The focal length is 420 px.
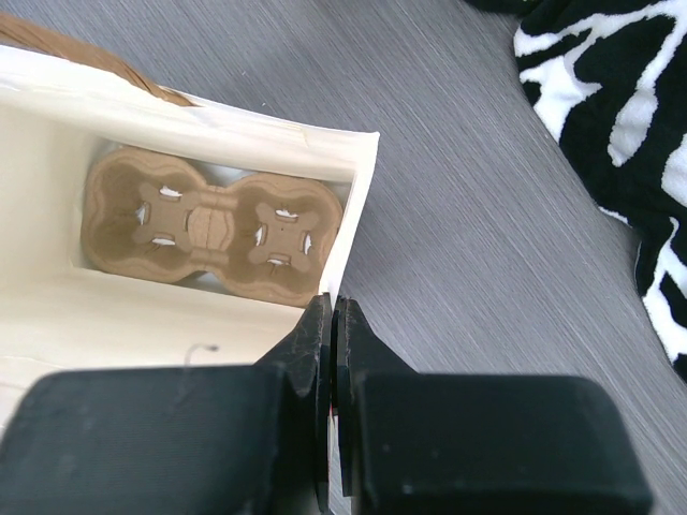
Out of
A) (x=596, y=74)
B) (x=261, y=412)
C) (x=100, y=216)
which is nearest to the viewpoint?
(x=261, y=412)

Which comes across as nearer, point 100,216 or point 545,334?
point 100,216

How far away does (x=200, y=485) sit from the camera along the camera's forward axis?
0.029m

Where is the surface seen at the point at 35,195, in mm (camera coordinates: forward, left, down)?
(236, 176, -35)

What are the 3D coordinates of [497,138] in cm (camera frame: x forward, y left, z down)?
(39.3, -14.3, -11.1)

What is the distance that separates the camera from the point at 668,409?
395 millimetres

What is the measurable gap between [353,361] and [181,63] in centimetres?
39.5

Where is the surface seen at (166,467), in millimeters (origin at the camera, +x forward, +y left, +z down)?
(30, 13, 15)

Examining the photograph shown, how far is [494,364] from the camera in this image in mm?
394

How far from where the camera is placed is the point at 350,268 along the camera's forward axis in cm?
39.2

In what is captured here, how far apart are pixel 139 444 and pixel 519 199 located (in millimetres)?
410

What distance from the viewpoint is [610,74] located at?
1.059 ft

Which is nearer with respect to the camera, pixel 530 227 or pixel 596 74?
pixel 596 74

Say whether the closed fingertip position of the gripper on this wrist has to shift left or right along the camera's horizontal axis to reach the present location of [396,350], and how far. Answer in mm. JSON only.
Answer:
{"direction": "right", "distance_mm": 51}

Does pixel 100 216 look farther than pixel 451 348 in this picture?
No

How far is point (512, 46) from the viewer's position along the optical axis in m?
0.393

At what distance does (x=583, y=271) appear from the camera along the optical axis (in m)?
0.394

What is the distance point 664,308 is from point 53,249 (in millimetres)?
498

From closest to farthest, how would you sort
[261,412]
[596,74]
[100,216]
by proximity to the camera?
[261,412]
[100,216]
[596,74]

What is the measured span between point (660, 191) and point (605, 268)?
0.082m

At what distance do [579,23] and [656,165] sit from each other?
0.129 metres

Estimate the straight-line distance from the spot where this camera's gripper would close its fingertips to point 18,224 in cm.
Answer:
19.9

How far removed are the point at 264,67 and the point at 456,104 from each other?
7.21 inches

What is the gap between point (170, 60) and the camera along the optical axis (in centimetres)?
39.0

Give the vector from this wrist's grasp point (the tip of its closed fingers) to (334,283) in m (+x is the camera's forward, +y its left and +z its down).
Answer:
(-0.002, 0.001, -0.009)

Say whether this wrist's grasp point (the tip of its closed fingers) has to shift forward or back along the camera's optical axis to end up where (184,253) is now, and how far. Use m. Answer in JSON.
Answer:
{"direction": "forward", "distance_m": 0.119}

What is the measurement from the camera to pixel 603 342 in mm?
395
